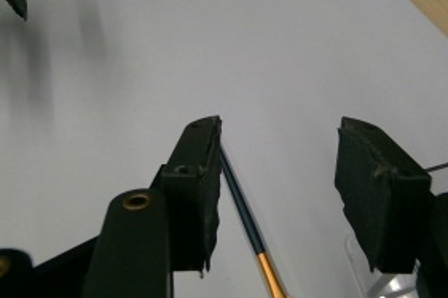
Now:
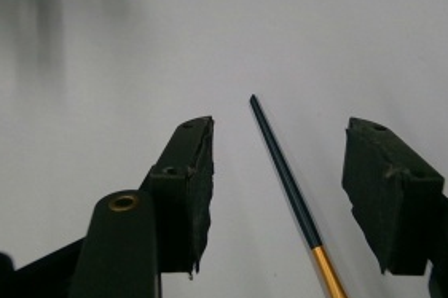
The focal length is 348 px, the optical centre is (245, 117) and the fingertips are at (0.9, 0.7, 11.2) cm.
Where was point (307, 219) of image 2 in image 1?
[253, 230]
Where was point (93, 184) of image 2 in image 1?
[78, 199]
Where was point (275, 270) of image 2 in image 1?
[227, 273]
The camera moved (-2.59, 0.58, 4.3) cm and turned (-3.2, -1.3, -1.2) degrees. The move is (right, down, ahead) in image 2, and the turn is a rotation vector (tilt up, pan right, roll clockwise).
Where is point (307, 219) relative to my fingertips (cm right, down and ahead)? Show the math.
In image 1: (253, 230)
Lens distortion: small
Without the rotation = (253, 230) rotated by (3.2, 1.3, 1.2) degrees = (259, 209)
Disparity in x = 259 - 307 = -48 px
Pixels from centre = 259 - 245 = 14 px
Depth = (focal length * move right - pixels from centre * move ahead) / disparity = (348 * (-2.59) - 14 * 4.3) / (-48) = (-901.32 - 60.2) / (-48) = -961.52 / (-48) = 20.0 cm
Right of the camera = (x - centre x) * depth / focal length = (307 - 245) * 20.0 / 348 = 3.6 cm
Down from the camera = (y - centre y) * depth / focal length = (219 - 117) * 20.0 / 348 = 5.9 cm
From the fingertips = (right, down, depth) - fingertips = (3.6, 5.9, 20.0) - (0.9, 0.7, 11.2) = (2.7, 5.2, 8.8) cm
Between the fingers? no
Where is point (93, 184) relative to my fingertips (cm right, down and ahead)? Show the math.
In image 1: (78, 199)
Lens distortion: small
Without the rotation = (78, 199) rotated by (3.2, 1.3, 1.2) degrees = (88, 175)
Disparity in y = 175 - 184 = -9 px, too small to triangulate
Depth by eye ≈ 22.9 cm
Right of the camera = (x - centre x) * depth / focal length = (93 - 245) * 22.9 / 348 = -10.0 cm
Down from the camera = (y - centre y) * depth / focal length = (184 - 117) * 22.9 / 348 = 4.4 cm
From the fingertips = (right, down, depth) - fingertips = (-10.0, 4.4, 22.9) - (0.9, 0.7, 11.2) = (-10.9, 3.7, 11.7) cm
Between the fingers? no
